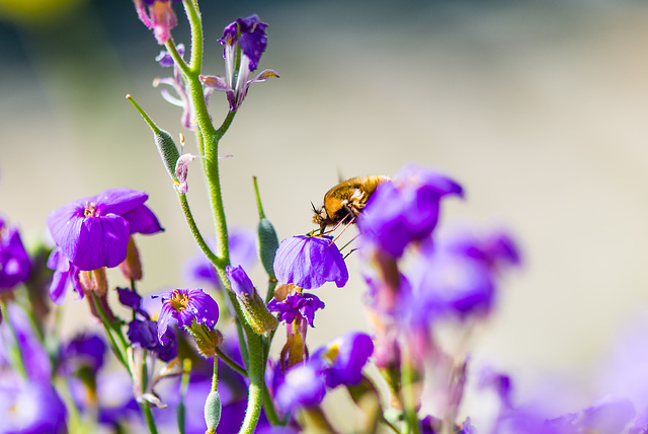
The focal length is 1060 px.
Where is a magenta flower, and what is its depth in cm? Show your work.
Pixel: (101, 227)
Endpoints: (56, 243), (150, 210)
Size in the image = sqrt((150 - 56)**2 + (243 - 210)**2) = 100 px
True size ~ 1.3 cm
Depth = focal length * true size / size in the image = 1060 * 1.3 / 100 = 13.8 cm
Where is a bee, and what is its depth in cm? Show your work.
Pixel: (346, 200)
Endpoints: (313, 222), (382, 175)
Size in the image = sqrt((382 - 313)**2 + (222 - 175)**2) = 83 px
True size ~ 1.2 cm
Depth = focal length * true size / size in the image = 1060 * 1.2 / 83 = 15.3 cm
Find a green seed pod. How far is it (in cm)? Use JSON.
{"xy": [267, 244], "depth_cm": 14.0}
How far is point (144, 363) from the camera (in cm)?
14.4
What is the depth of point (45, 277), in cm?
17.0
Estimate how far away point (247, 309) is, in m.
0.132
